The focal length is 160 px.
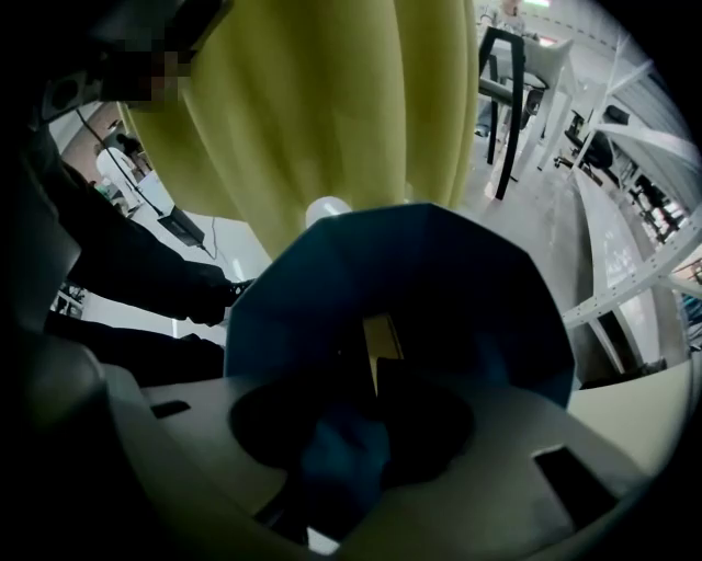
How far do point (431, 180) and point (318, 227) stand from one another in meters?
0.206

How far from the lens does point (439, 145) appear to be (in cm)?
16.9

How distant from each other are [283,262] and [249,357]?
7.1cm

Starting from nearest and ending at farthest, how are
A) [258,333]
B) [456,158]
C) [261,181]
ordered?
[258,333]
[261,181]
[456,158]

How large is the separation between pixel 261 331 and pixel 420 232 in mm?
160

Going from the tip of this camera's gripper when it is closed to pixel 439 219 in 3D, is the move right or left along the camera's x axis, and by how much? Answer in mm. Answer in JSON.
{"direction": "right", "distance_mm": 80}

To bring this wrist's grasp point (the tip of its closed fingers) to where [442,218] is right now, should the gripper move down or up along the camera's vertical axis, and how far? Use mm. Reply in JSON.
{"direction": "up", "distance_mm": 101}

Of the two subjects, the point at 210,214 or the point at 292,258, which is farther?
the point at 210,214

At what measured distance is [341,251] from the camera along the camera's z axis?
14.6cm

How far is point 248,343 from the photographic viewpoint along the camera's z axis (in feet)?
0.318

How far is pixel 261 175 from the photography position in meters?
0.159

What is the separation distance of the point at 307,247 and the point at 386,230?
6.9 cm

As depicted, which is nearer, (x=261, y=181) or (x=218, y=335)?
(x=261, y=181)

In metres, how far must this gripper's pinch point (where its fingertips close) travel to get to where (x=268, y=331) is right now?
0.062

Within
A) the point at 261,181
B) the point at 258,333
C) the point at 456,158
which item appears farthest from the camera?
the point at 456,158

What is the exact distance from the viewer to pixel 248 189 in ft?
0.533

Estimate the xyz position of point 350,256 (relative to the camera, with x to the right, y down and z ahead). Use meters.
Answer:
(-0.002, -0.018, 0.153)

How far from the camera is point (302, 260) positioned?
128 mm

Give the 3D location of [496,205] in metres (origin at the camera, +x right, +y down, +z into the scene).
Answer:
(0.593, -0.295, 0.525)

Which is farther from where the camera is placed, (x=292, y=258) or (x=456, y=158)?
(x=456, y=158)

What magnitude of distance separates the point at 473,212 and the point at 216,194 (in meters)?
0.724

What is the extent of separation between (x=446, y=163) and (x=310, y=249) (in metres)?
0.225

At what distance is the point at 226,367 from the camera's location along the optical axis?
0.245ft

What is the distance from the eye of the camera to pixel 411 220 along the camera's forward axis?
0.446 ft

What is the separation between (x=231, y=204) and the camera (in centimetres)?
20.3

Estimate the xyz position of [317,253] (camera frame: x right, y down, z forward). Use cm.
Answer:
(-2.9, -1.9, 13.5)

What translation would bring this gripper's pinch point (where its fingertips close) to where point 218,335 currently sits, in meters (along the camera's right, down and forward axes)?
(-0.394, 0.125, 0.293)
